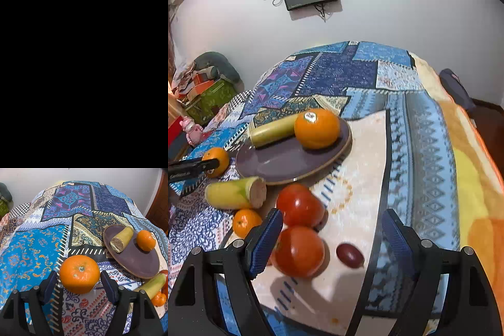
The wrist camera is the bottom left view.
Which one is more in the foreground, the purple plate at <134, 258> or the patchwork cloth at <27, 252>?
The patchwork cloth.

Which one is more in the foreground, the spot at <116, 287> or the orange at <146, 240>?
The spot at <116, 287>.

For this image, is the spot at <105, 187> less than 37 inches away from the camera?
Yes.

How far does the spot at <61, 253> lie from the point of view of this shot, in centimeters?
15.8 centimeters.

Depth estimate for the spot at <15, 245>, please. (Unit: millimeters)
151 millimeters.

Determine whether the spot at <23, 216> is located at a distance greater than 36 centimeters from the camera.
Yes.

